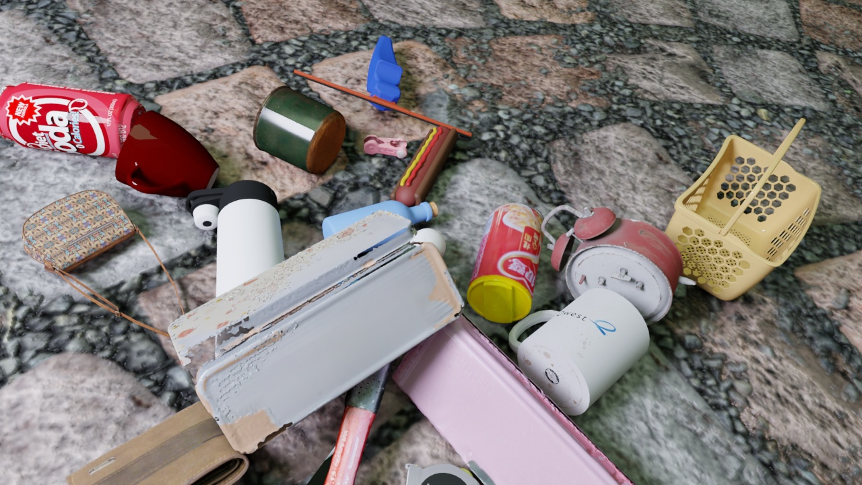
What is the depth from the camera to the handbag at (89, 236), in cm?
61.7
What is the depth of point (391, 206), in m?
0.666
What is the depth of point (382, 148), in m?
0.792
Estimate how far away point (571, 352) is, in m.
0.567
